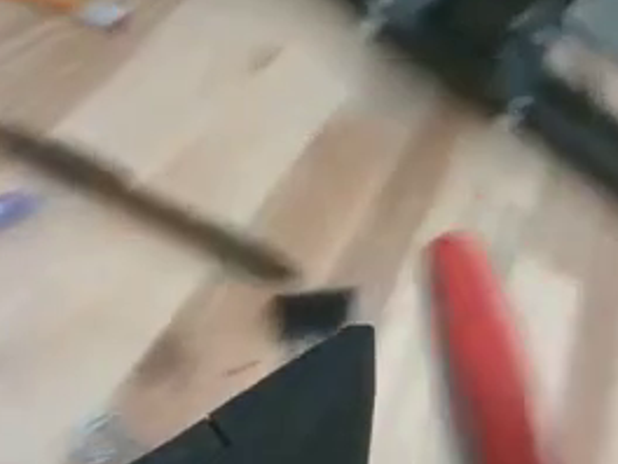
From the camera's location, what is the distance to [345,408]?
8.7 centimetres

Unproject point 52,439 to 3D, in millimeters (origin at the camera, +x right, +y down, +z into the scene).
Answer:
(-82, 68, 269)

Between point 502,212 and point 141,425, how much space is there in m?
0.249

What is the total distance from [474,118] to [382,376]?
21.9 cm

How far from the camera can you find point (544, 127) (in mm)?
501

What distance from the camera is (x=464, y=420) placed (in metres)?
0.121

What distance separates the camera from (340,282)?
1.178ft

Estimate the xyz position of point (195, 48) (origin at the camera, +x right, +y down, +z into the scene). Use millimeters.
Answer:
(-57, -96, 415)

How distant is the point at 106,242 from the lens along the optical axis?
32.3 cm

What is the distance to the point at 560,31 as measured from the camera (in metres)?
0.590

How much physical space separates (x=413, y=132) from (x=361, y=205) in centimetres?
8.0

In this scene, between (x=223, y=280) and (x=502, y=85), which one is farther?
(x=502, y=85)

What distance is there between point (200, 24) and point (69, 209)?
0.150 metres

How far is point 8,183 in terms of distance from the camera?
0.320 metres

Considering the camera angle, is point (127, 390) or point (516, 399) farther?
point (127, 390)

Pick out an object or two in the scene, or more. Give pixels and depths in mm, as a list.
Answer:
- blurred red handle [492,411]: 119 mm

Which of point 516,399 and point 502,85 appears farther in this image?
point 502,85

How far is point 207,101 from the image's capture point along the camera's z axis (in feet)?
1.296
